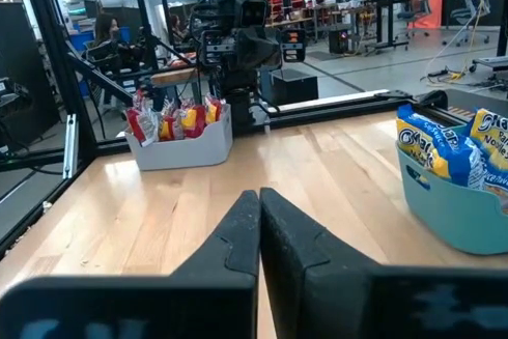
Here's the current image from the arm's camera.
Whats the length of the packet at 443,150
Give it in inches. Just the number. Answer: 4.0
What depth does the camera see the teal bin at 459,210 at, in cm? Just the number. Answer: 29.8
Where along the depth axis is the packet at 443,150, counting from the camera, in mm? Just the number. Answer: 301
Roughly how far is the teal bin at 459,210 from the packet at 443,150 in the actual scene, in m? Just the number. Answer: 0.055
